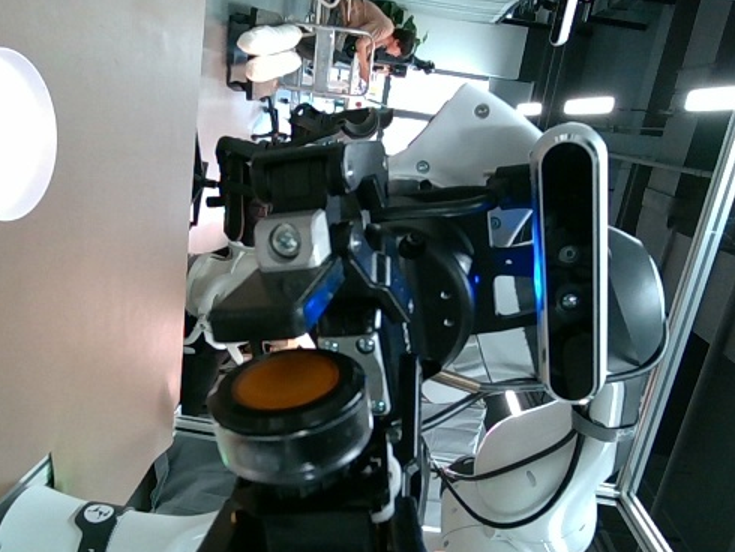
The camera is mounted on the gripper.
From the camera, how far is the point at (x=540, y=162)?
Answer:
7.8 inches
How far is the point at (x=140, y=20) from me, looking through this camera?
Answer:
37.3 inches
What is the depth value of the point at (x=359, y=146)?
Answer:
6.9 inches
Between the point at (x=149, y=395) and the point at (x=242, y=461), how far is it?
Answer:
47.8 inches
